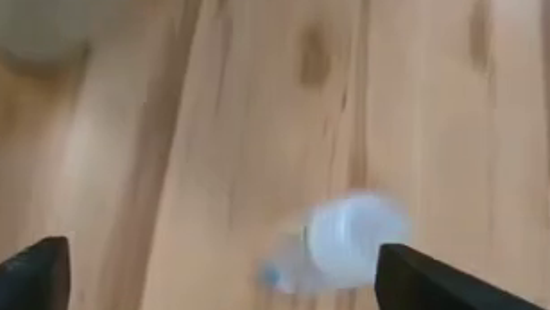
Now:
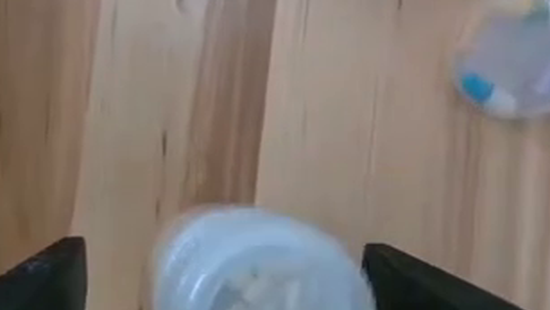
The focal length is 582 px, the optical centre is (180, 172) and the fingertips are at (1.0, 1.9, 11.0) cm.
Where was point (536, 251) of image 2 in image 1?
out of view
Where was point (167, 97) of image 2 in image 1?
[86, 265]
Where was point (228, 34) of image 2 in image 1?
[129, 223]
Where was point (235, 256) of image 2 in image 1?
out of view
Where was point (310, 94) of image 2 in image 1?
[175, 267]
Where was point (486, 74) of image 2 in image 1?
[277, 267]
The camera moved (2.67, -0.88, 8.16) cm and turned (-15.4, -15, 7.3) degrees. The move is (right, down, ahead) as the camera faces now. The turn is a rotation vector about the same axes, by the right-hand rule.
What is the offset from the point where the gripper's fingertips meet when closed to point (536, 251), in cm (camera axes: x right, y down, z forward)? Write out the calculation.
In image 1: out of view, so can't triangulate
Depth by eye: about 14.7 cm
Right of the camera = (x - centre x) * depth / focal length = (536 - 180) * 14.7 / 582 = 9.0 cm
Down from the camera = (y - centre y) * depth / focal length = (251 - 172) * 14.7 / 582 = 2.0 cm
Offset = (right, down, depth) - fingertips = (9.0, 2.0, 14.7) - (1.0, 1.9, 11.0) = (8.0, 0.1, 3.7) cm
Between the fingers? no
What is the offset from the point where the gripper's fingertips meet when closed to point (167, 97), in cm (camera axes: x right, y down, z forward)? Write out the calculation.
In image 1: (86, 265)
Lens distortion: small
Corrected for the turn = (86, 265) rotated by (15.4, 15, -7.3) degrees = (242, 108)
Disparity in x = 242 - 167 = 75 px
Pixels from centre = 242 - 180 = 62 px
Depth = (focal length * move right - pixels from centre * move ahead) / disparity = (582 * 2.67 - 62 * 8.16) / 75 = (1553.94 - 505.92) / 75 = 1048.02 / 75 = 14.0 cm
Right of the camera = (x - centre x) * depth / focal length = (167 - 180) * 14.0 / 582 = -0.3 cm
Down from the camera = (y - centre y) * depth / focal length = (97 - 172) * 14.0 / 582 = -1.8 cm
Offset = (right, down, depth) - fingertips = (-0.3, -1.8, 14.0) - (1.0, 1.9, 11.0) = (-1.3, -3.7, 3.0) cm
Between the fingers? no
